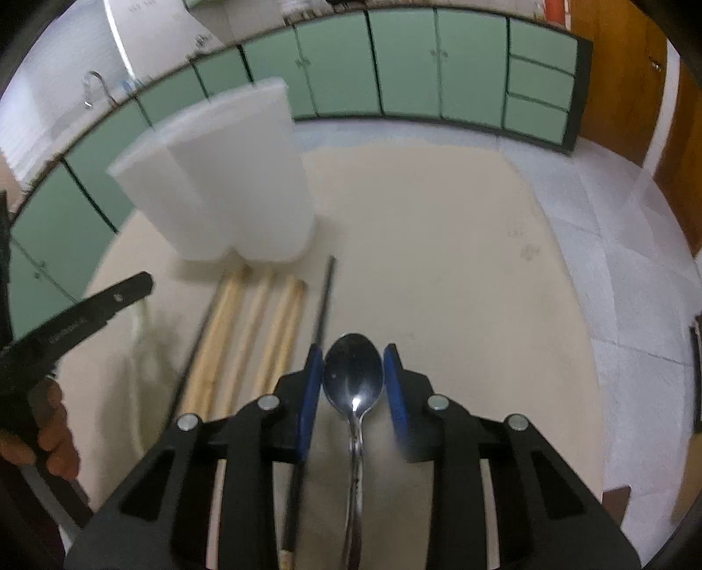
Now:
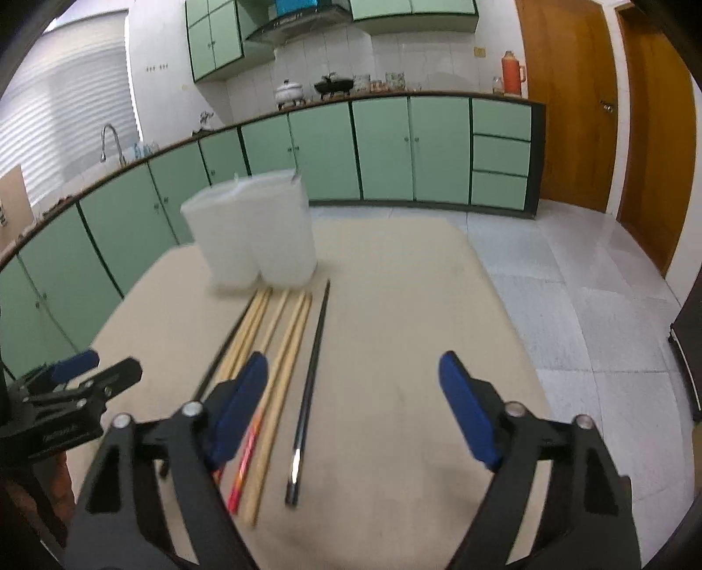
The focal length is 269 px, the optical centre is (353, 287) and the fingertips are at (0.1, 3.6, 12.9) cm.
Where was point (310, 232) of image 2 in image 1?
[302, 173]
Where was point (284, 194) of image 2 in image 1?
[250, 121]
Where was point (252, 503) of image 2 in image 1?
out of view
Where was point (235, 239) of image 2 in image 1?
[185, 204]
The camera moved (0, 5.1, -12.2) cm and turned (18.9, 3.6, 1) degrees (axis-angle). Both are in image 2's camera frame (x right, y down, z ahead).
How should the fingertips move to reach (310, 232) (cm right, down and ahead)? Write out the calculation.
In image 1: (302, 173)
Lens distortion: small
Without the rotation = (302, 173) rotated by (-18.9, -3.6, -1) degrees = (288, 268)
Parallax in y = 268 − 232 = 36 px
Pixels from centre = 268 − 287 = -19 px
Depth = (focal length × move down − pixels from centre × move ahead) ÷ parallax = (269 × 5.1 − (-19) × (-12.2)) ÷ 36 = (1371.9 − 231.8) ÷ 36 = 1140.1 ÷ 36 = 31.7 cm
Right of the camera = (x − centre x) × depth ÷ focal length = (310 − 353) × 31.7 ÷ 269 = -5.1 cm
Down from the camera = (y − centre y) × depth ÷ focal length = (232 − 287) × 31.7 ÷ 269 = -6.5 cm
Offset = (right, down, depth) − fingertips = (-5.1, -6.5, 31.7) − (0.1, 3.6, 12.9) = (-5.2, -10.1, 18.8) cm
Would closing now pinch that exact spot? no
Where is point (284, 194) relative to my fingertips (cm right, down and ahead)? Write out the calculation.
In image 1: (250, 121)
Lens distortion: too large to triangulate
Estimated depth ≈ 25.3 cm
Right of the camera ≈ -7.0 cm
Down from the camera ≈ -9.3 cm
Offset = (right, down, depth) − fingertips = (-7.0, -9.3, 25.3) − (0.1, 3.6, 12.9) = (-7.1, -12.9, 12.4) cm
Would closing now pinch that exact spot? no
